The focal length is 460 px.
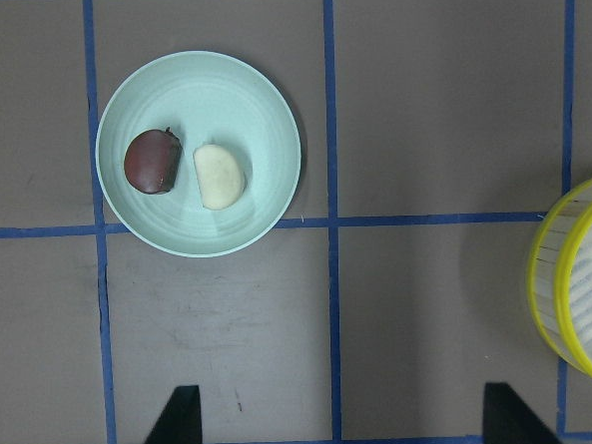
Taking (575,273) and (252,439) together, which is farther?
(252,439)

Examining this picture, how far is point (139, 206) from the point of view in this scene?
474 mm

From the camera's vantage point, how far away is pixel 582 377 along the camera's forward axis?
484 mm

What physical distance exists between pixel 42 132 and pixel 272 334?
0.317m

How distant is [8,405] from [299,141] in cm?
42.0

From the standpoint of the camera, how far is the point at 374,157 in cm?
47.5

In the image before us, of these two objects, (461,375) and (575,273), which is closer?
(575,273)

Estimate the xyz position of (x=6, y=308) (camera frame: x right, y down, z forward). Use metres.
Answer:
(-0.306, 0.092, 0.491)

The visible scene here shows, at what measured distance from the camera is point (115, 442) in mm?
498

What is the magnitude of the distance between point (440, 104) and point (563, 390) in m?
0.332

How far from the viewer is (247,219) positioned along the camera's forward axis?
474 mm

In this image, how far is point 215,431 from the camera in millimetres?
496

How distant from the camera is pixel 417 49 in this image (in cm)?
46.7

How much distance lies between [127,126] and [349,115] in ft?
0.740

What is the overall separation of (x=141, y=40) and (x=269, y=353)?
34.9cm

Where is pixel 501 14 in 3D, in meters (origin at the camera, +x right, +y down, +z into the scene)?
(0.208, -0.210, 0.464)

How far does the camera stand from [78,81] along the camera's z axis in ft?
1.560

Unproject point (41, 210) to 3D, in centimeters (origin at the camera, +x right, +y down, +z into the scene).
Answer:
(-26.4, -1.2, 48.4)

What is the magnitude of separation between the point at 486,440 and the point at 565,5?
0.480m

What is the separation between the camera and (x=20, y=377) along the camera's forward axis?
1.625 feet
